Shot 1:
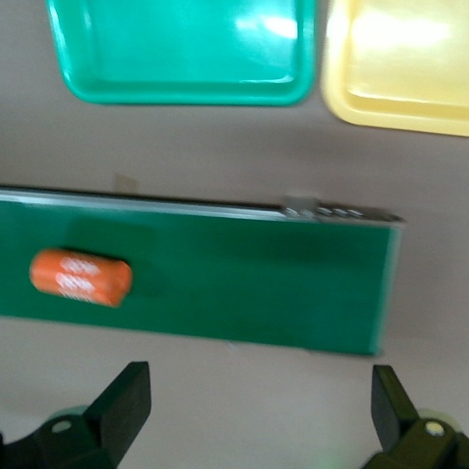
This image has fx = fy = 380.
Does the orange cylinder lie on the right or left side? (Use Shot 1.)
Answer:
left
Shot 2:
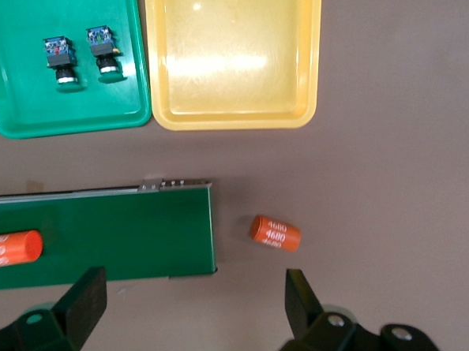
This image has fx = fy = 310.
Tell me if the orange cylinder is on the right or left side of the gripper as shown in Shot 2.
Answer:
left
